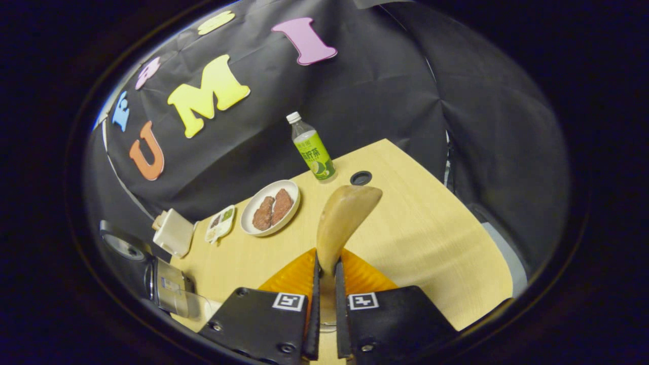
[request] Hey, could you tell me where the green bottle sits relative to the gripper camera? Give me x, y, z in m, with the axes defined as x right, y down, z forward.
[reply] (-0.031, -0.099, 0.373)
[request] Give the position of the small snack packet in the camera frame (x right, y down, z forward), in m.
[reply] (-0.383, 0.156, 0.492)
